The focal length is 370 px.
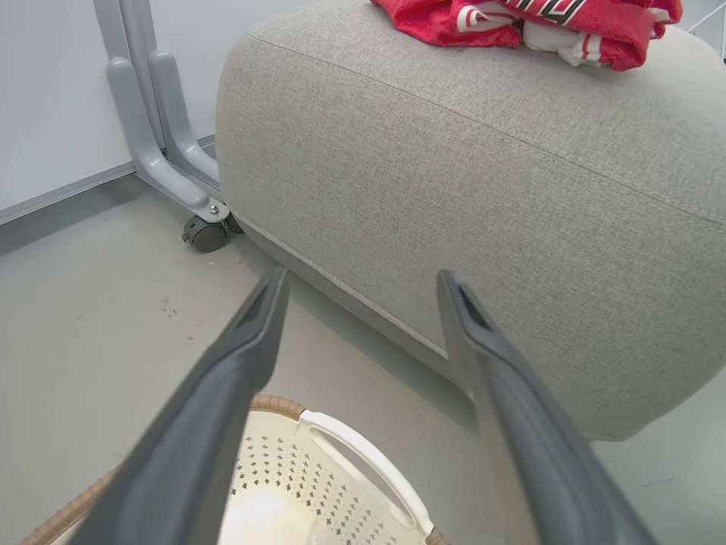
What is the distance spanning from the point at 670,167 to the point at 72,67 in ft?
2.158

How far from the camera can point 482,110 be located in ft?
0.913

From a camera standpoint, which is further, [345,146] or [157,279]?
[157,279]

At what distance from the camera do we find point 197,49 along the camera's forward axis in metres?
0.580

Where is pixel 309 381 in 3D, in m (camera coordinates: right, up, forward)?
(-0.066, -0.135, 0.459)

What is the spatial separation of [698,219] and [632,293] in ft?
0.198

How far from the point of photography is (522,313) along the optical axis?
0.296 meters

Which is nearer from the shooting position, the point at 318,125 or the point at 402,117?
the point at 402,117

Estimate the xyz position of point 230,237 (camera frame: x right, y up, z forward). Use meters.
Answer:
(-0.216, 0.058, 0.596)

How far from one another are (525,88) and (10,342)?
61.8 cm

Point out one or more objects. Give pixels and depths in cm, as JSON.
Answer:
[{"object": "grey seat", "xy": [510, 197], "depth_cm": 26.8}]

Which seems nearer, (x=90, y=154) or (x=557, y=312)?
(x=557, y=312)

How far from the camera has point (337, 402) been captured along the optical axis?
0.448 metres

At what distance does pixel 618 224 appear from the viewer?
9.69 inches

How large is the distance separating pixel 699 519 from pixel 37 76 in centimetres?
96.2

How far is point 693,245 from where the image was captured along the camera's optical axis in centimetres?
23.5

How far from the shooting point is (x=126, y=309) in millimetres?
483

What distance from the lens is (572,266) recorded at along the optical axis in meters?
0.261
